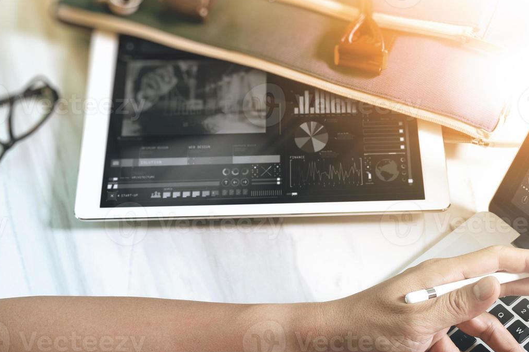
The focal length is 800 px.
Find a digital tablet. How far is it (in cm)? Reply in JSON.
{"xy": [240, 144], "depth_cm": 70.8}
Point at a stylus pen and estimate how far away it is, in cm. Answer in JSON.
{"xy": [509, 276], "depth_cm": 58.5}
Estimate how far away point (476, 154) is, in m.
0.731
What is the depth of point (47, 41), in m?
0.815
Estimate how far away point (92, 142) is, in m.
0.706
